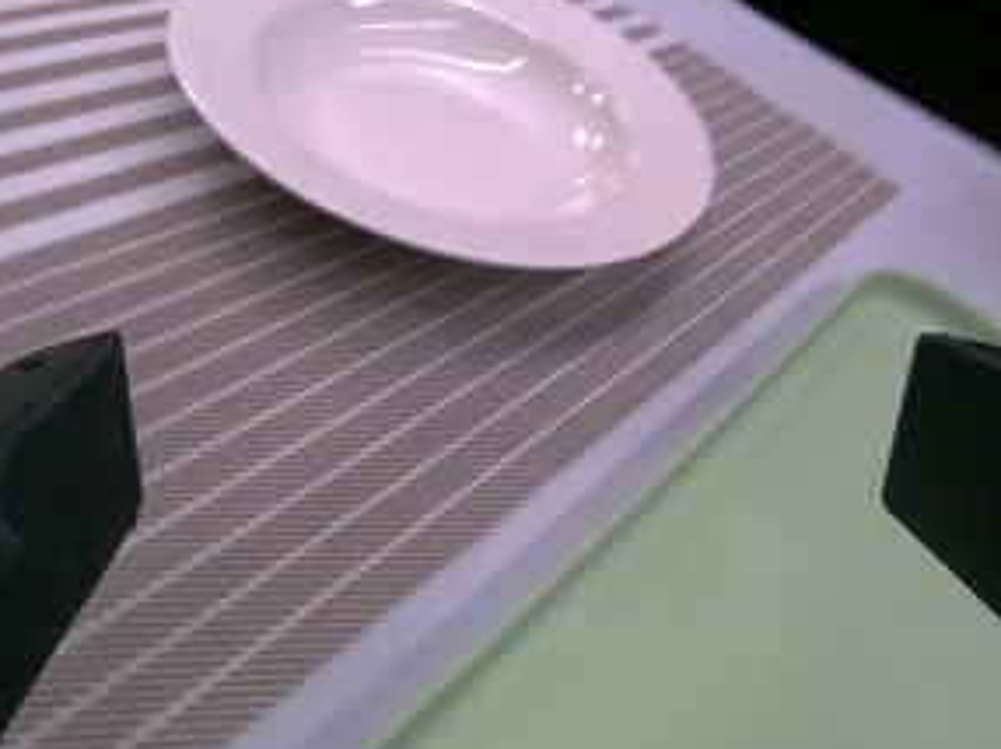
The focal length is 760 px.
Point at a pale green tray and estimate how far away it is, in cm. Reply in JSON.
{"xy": [754, 635], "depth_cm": 20.3}
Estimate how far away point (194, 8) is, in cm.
27.8
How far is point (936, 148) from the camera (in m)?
0.450
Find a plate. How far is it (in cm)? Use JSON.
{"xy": [411, 85], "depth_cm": 33.4}
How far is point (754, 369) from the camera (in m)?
0.279
